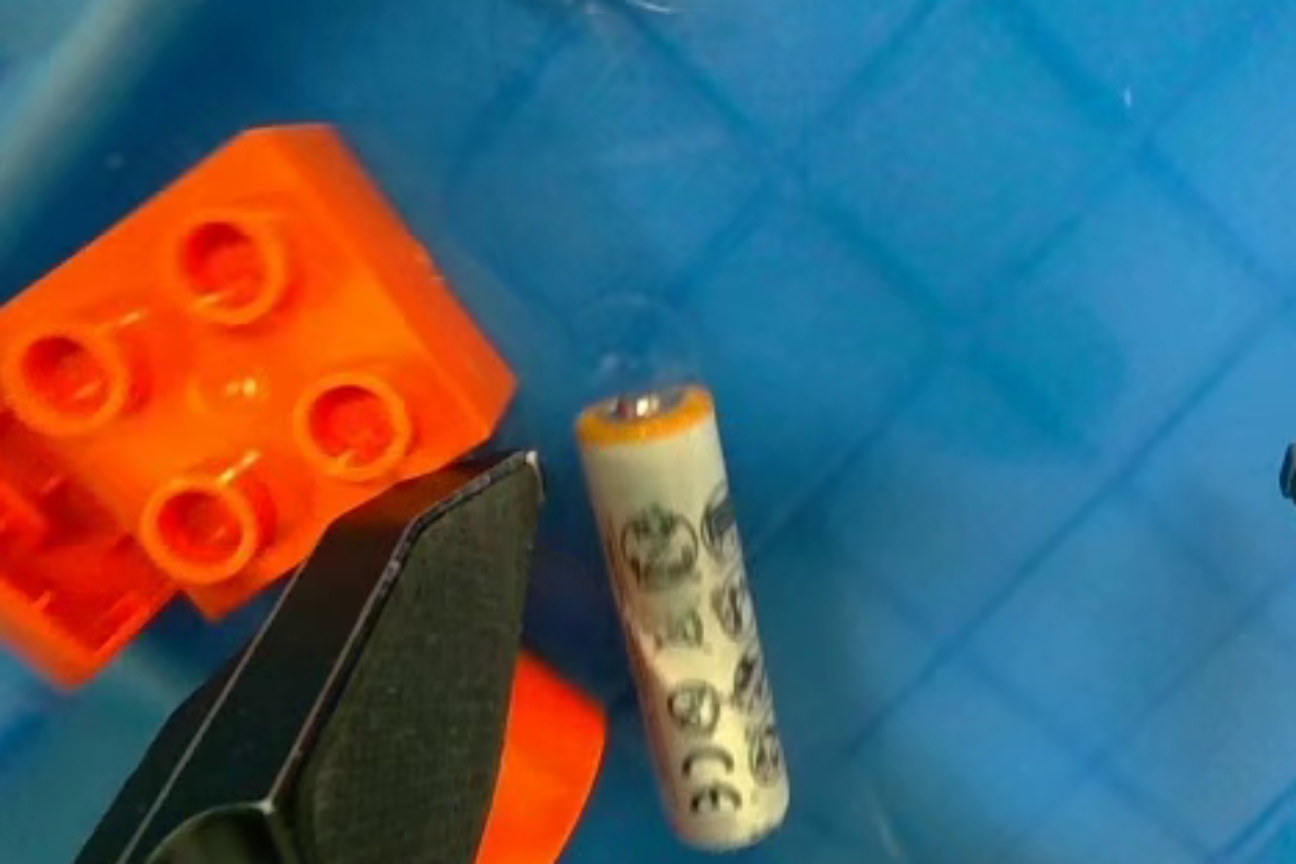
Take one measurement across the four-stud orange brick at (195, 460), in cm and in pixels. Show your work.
Actual span ≈ 3.0 cm
Edges: (62, 264), (276, 578)
Span in pixels = √((276 - 62)² + (578 - 264)²) = 380 px
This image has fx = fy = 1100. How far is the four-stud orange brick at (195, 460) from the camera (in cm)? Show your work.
Distance from the camera = focal length × actual span / span in pixels = 1100 × 3.0 / 380 = 8.7 cm
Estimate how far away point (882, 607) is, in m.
0.13
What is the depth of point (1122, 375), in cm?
12.5
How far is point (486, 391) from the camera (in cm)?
10.1
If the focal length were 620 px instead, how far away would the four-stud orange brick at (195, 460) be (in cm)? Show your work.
Distance from the camera = focal length × actual span / span in pixels = 620 × 3.0 / 380 = 4.9 cm
